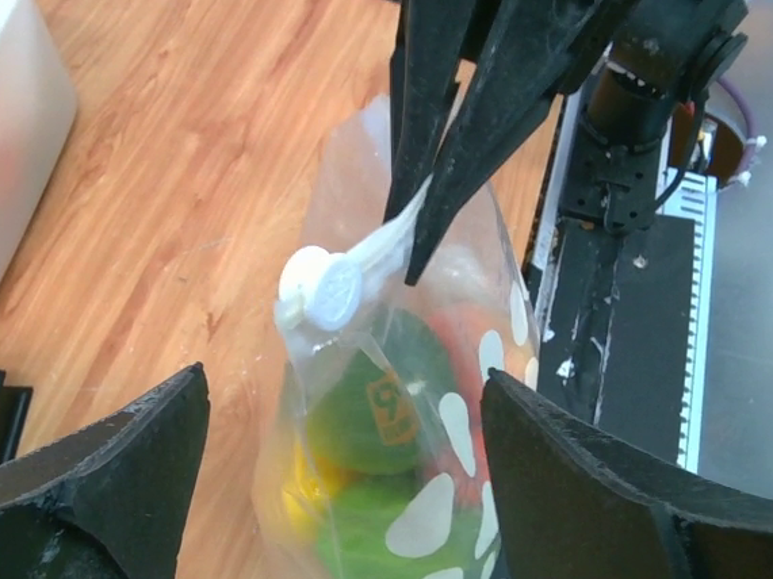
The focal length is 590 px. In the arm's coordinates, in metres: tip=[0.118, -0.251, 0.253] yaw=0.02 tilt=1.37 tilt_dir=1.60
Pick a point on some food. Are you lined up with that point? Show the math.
Food: pixel (370, 414)
Going straight down, the gripper lands at: (345, 379)
Gap right in the image ≈ 0.006 m
Gap up in the image ≈ -0.006 m
Image right, in the arm's axes = (cos(yaw), sin(yaw)) = (cos(0.02), sin(0.02)) = (1.000, 0.020)
Image up, in the arm's axes = (-sin(yaw), cos(yaw)) = (-0.020, 1.000)
Move = gap right × image right + gap up × image up = 0.006 × (1.000, 0.020) + (-0.006) × (-0.020, 1.000) = (0.006, -0.006) m
Goal = tip + move = (0.118, -0.251) + (0.006, -0.006) = (0.124, -0.257) m
Distance to move = √(0.006² + (-0.006)²) = 0.008 m
Lined up (within 0.02 m)? 0.008 < 0.02, so yes
